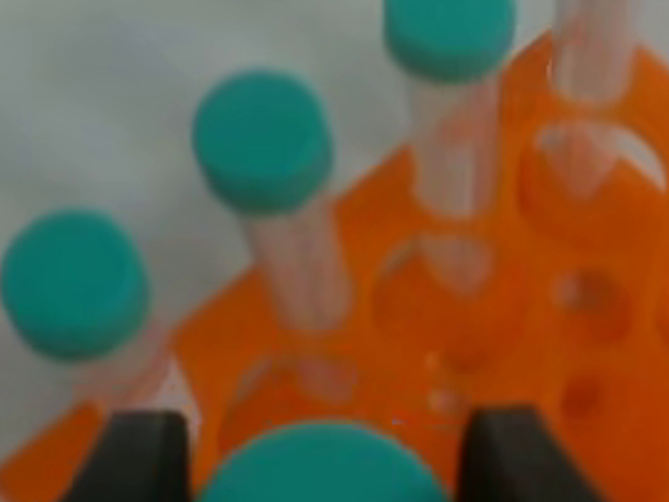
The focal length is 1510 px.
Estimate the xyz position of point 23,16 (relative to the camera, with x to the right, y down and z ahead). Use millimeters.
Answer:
(-84, -63, 405)

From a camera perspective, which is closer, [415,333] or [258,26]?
[415,333]

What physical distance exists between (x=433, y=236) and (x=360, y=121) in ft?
0.26

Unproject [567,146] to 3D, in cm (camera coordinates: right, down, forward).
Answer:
(4.5, -2.0, 29.6)

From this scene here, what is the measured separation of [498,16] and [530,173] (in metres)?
0.07

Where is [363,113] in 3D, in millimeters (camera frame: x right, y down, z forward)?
(7, -34, 379)

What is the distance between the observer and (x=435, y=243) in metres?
0.30

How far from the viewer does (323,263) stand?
0.28 meters

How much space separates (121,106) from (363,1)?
0.07 meters

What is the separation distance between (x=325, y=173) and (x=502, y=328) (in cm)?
7.2

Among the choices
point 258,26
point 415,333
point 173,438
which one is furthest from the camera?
point 258,26

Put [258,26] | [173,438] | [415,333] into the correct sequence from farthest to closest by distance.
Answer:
1. [258,26]
2. [415,333]
3. [173,438]

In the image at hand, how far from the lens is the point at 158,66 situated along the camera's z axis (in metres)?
0.40

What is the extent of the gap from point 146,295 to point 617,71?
0.335ft

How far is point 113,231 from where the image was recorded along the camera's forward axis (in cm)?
23.9

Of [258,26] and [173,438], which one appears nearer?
[173,438]

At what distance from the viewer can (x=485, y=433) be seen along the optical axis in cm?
11.0

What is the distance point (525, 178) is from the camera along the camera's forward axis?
0.996ft

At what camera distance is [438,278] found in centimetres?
30.7

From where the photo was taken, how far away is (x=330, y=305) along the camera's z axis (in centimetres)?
29.3

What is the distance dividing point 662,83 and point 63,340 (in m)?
0.13

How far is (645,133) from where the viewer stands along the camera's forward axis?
0.963 feet
